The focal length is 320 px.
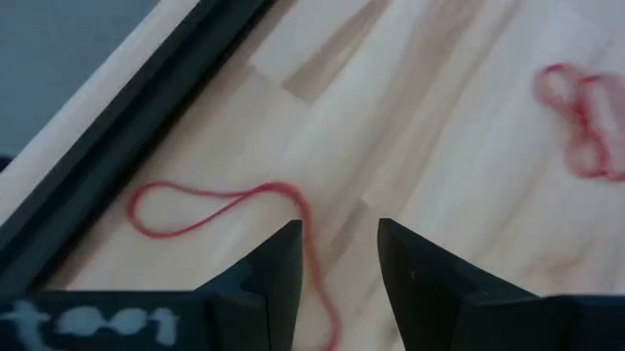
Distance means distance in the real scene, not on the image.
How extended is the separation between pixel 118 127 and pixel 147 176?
1.00 inches

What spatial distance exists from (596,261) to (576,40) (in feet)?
0.440

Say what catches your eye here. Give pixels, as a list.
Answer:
- red band (273, 187)

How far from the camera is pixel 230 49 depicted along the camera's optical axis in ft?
0.522

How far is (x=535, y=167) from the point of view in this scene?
179 mm

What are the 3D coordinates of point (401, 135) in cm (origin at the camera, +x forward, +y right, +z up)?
(16.8, 4.6, 2.3)

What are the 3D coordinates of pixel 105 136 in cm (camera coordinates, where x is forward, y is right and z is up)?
(13.1, -8.7, 1.7)

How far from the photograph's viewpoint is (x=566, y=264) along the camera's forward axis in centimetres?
17.4

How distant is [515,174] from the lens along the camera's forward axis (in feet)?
0.578

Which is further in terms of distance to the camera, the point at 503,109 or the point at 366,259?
the point at 503,109

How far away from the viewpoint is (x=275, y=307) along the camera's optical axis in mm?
62

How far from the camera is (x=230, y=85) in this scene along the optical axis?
157mm

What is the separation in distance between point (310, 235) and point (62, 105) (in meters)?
0.128

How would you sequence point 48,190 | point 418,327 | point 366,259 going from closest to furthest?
point 418,327, point 48,190, point 366,259

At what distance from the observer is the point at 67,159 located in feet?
0.413

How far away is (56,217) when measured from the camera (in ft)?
0.410

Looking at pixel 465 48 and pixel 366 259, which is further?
pixel 465 48

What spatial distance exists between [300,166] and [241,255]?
5.1cm
